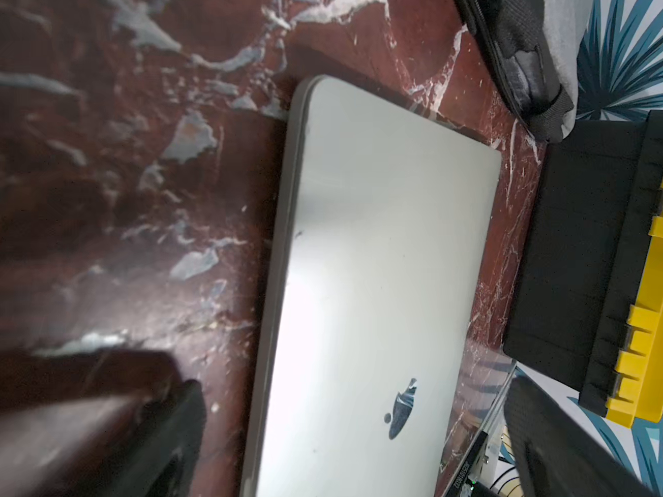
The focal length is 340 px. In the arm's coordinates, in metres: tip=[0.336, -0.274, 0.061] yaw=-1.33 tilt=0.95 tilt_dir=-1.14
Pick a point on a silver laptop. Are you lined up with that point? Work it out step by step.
Silver laptop: at (388, 183)
Where the gripper would land if it went straight down: (281, 345)
Gap right in the picture ≈ 0.061 m
Gap up in the picture ≈ 0.039 m
Picture right, in the arm's axes = (cos(yaw), sin(yaw)) = (cos(-1.33), sin(-1.33)) = (0.238, -0.971)
Picture up, in the arm's axes = (-sin(yaw), cos(yaw)) = (0.971, 0.238)
Move = gap right · picture right + gap up · picture up = 0.061 · (0.238, -0.971) + 0.039 · (0.971, 0.238) = (0.052, -0.050) m
New position = tip + move = (0.336, -0.274) + (0.052, -0.050) = (0.388, -0.324) m
Length of the move = √(0.052² + (-0.050)²) = 0.072 m
Lined up (within 0.02 m)? 0.072 ≥ 0.02, so no
